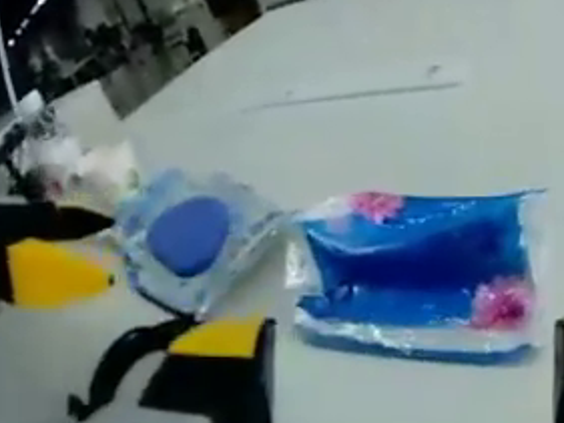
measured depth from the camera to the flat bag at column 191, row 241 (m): 0.35
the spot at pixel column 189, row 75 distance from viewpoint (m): 0.92
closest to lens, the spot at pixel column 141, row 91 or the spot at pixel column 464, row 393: spot at pixel column 464, row 393
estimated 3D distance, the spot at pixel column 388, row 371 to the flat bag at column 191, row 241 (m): 0.20
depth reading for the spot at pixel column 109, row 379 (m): 0.27
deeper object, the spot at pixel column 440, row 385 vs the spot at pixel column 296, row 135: spot at pixel column 296, row 135
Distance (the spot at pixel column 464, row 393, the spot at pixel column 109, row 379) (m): 0.24
